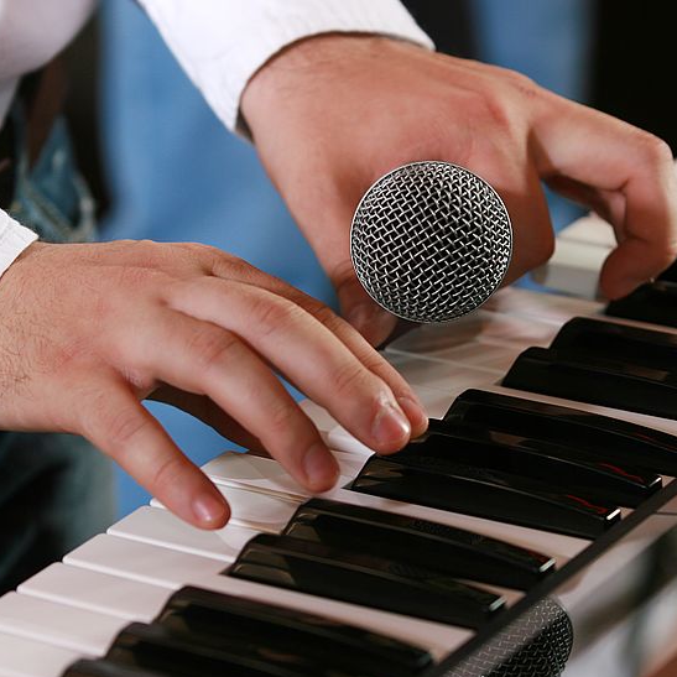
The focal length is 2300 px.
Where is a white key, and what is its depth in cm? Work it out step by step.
Position in the image: (329, 608)
Edges: (66, 556), (467, 638)
Apparent size = sqrt((467 - 66)**2 + (638 - 556)**2) = 409 px
Physical size ~ 12.5 cm
Distance = focal length * physical size / apparent size = 2300 * 12.5 / 409 = 70.3 cm
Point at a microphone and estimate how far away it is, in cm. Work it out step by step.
Position in the image: (431, 241)
Edges: (353, 265), (510, 218)
Apparent size = sqrt((510 - 353)**2 + (265 - 218)**2) = 164 px
Physical size ~ 5.5 cm
Distance = focal length * physical size / apparent size = 2300 * 5.5 / 164 = 77.1 cm
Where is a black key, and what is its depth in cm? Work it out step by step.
Position in the image: (363, 581)
Edges: (241, 553), (499, 610)
Apparent size = sqrt((499 - 241)**2 + (610 - 553)**2) = 264 px
Physical size ~ 8.0 cm
Distance = focal length * physical size / apparent size = 2300 * 8.0 / 264 = 69.7 cm
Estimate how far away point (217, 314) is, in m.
0.73
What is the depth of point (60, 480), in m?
1.10
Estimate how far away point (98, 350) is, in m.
0.73
